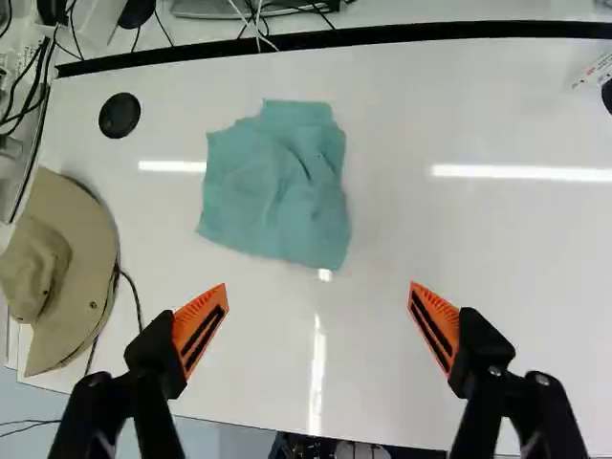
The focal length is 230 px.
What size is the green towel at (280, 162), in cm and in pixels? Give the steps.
True span ≈ 25.0 cm
Edges: (270, 257), (288, 101)
Span in the image = √((288 − 270)² + (257 − 101)²) = 157 px
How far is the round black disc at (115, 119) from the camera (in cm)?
42.6
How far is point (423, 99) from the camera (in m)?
0.343
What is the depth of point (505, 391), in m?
0.096
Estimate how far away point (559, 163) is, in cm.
31.0
